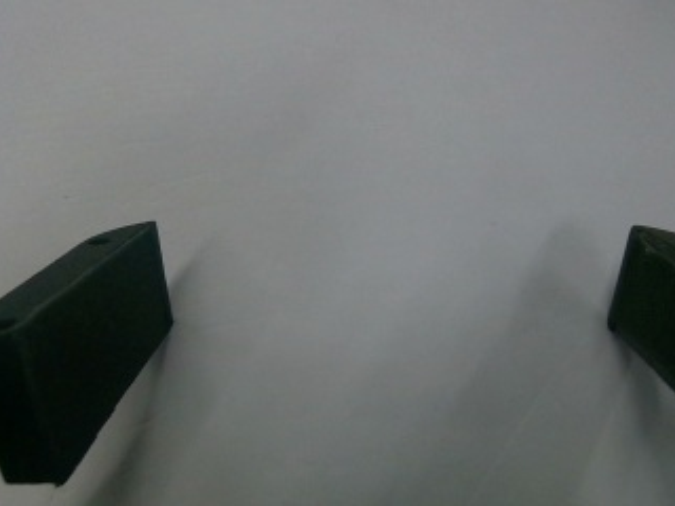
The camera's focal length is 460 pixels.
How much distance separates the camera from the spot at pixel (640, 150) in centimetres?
Around 11.6 cm.
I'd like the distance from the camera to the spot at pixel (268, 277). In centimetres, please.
Around 10.5 cm.
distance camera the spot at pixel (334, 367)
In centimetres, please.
Around 9.6 cm.
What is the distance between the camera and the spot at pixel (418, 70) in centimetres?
Around 12.7 cm.
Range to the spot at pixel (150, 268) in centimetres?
Around 8.3 cm.
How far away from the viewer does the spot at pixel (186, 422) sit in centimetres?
Around 9.2 cm.
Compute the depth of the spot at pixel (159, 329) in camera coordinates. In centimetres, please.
Around 9.4 cm.
